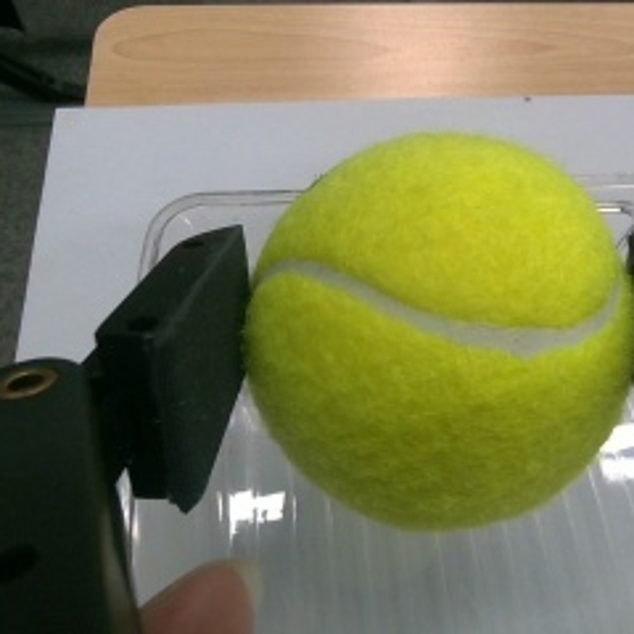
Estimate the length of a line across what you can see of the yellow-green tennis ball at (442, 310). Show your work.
Actual size ≈ 5.3 cm
Endpoints: (442, 136), (442, 527)
Size in the image = 527 - 136 = 391 px
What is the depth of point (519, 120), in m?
0.255
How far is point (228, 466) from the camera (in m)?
0.173
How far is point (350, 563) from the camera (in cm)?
16.2
